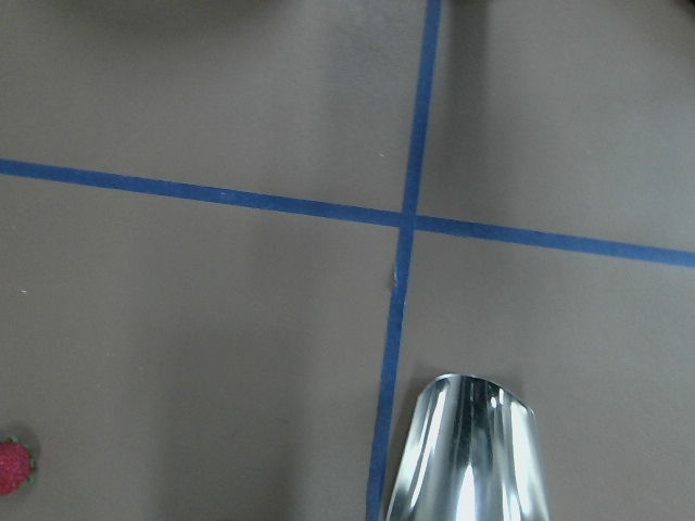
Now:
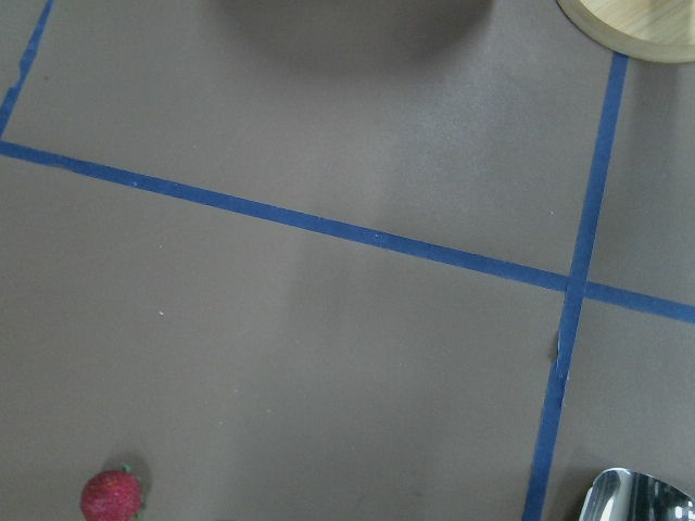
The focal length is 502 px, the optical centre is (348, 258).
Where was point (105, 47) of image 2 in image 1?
out of view
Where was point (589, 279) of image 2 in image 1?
[418, 213]
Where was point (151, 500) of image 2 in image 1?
[41, 463]
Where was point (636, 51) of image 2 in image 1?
out of view
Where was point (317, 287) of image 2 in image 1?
[172, 248]
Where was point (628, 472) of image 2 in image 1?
[457, 377]
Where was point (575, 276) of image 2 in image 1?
[405, 211]
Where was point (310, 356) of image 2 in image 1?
[173, 314]
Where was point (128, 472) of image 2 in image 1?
[14, 442]
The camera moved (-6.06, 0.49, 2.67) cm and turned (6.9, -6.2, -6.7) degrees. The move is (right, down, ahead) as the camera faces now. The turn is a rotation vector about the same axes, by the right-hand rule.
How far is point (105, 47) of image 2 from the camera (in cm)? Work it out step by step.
Match in image 1: out of view, so can't triangulate
Estimated depth ≈ 35.8 cm
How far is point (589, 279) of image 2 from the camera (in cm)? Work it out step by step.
Match in image 1: (418, 213)
Lens distortion: small
Corrected for the turn = (418, 213) rotated by (-6.9, 6.2, 6.7) degrees = (475, 285)
Shift in x = 475 - 589 = -114 px
Pixels from centre = 475 - 348 = 127 px
Depth = (focal length * move right - pixels from centre * move ahead) / shift = (502 * (-6.06) - 127 * 2.67) / (-114) = (-3042.12 - 339.09) / (-114) = -3381.21 / (-114) = 29.7 cm
